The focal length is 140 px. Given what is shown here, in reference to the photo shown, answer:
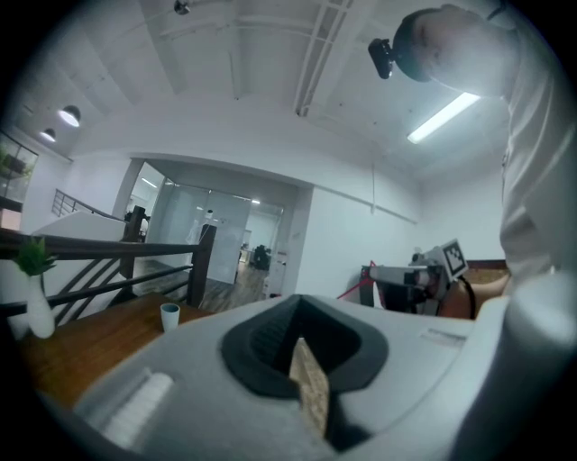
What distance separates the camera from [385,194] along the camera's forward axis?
85.61 inches

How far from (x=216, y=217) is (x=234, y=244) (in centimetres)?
93.9

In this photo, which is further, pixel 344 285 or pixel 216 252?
pixel 216 252

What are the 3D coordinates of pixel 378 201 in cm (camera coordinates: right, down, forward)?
(142.9, -46.2, 211.6)

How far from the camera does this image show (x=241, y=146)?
174.9 cm

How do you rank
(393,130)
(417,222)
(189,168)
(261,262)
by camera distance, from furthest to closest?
(261,262)
(189,168)
(417,222)
(393,130)

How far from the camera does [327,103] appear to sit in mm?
1742

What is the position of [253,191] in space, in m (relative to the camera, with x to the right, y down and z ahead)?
(-1.179, -1.050, 3.724)

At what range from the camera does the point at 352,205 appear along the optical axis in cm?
204.5

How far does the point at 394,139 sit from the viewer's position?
1.94m

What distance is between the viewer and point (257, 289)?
3361 mm

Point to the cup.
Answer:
(169, 317)

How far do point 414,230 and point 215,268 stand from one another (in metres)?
4.92

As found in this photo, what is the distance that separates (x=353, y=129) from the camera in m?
2.06

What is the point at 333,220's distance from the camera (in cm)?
195.1

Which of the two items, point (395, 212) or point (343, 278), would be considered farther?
point (395, 212)

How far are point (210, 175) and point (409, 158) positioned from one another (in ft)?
16.49

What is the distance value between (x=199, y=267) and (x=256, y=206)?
3.07 m
